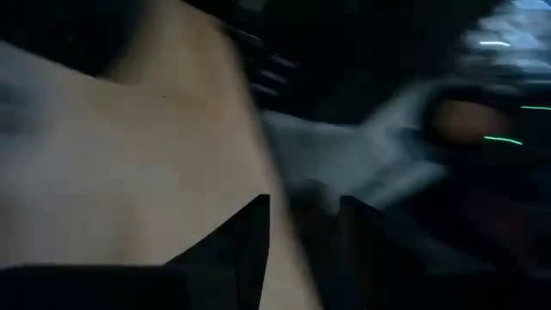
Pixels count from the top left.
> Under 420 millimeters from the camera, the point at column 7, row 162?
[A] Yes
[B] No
[A] Yes
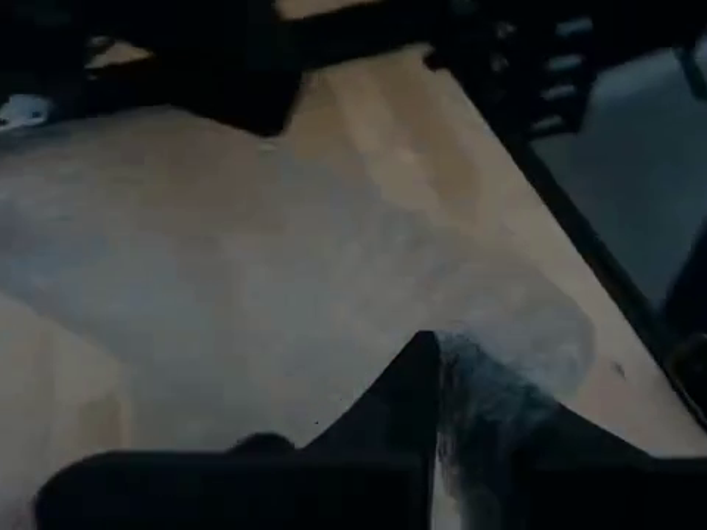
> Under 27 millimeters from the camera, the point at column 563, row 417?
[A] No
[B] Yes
[A] No
